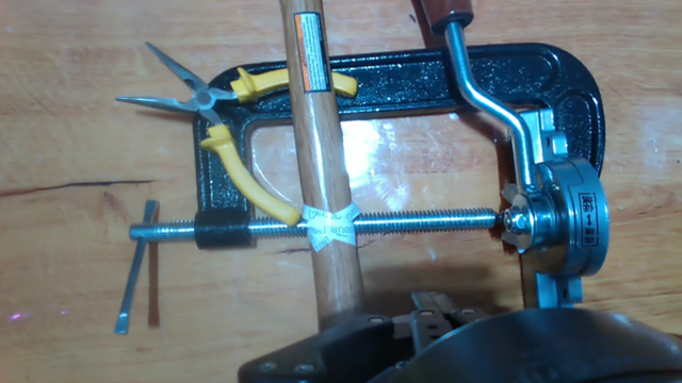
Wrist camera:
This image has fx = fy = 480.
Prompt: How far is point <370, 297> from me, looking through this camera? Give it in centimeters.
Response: 36.4 cm

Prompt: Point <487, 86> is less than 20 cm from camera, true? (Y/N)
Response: N

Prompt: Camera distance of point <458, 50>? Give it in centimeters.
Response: 32.0 cm

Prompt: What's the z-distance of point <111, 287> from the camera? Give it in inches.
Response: 14.5 in

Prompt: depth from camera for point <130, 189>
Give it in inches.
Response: 14.5 in

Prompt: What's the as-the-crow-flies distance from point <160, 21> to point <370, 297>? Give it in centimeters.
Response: 26.4 cm

